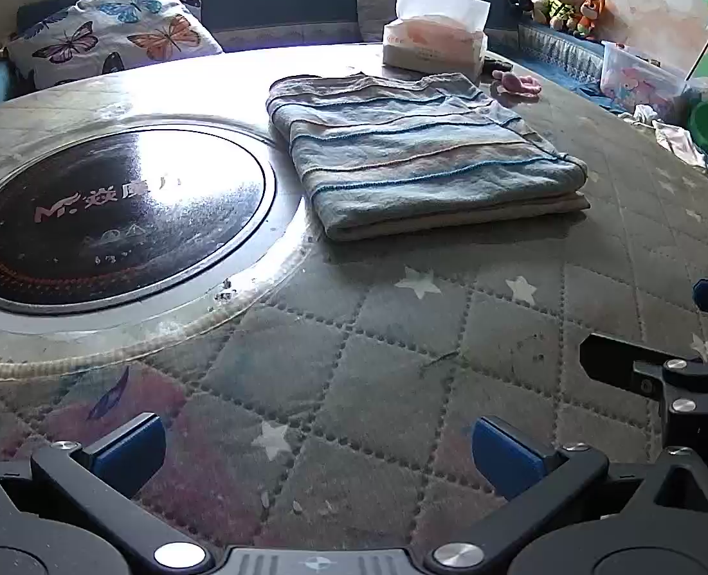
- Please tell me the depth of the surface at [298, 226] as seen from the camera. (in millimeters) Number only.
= 282
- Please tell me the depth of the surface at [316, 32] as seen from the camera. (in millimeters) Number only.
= 1812
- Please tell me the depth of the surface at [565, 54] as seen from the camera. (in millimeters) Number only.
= 1886
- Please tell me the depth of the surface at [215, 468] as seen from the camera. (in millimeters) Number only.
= 164
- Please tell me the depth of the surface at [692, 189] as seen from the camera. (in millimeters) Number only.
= 415
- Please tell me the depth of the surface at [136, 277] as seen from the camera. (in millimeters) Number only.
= 243
